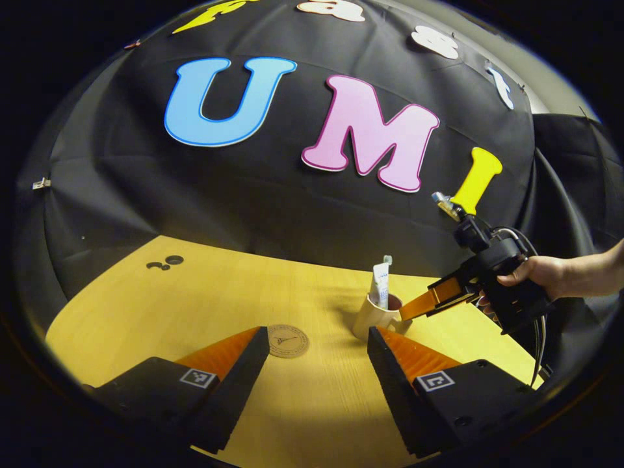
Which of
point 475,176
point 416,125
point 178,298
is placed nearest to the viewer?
point 178,298

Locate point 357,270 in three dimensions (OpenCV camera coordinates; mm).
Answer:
(147, 136, 657)

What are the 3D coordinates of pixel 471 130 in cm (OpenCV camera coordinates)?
(54.6, -41.9, 47.6)

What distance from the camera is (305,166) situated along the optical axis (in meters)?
0.507

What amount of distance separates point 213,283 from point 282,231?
10.09 inches

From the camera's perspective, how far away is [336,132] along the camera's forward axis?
0.467 metres

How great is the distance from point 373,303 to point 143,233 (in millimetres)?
680

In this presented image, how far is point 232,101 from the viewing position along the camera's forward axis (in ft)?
1.253

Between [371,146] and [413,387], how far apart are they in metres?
0.569

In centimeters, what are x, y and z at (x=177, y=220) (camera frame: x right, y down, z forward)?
(-40.1, -5.0, 52.8)

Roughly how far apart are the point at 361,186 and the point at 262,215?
11.32 inches

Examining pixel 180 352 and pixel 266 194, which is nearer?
pixel 180 352

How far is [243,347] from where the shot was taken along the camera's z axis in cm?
11.1

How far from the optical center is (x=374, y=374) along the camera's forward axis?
0.260 meters

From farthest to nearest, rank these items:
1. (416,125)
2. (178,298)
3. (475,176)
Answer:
(475,176) > (416,125) > (178,298)

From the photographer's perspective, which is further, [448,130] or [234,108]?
[448,130]

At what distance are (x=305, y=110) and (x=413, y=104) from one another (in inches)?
12.47

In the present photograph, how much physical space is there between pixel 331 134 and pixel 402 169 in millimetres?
236

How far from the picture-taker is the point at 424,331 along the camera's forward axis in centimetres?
39.5

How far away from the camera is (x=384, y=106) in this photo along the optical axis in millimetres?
442

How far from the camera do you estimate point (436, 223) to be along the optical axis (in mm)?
630

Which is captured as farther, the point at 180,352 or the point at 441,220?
the point at 441,220

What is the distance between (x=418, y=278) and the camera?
0.679 meters
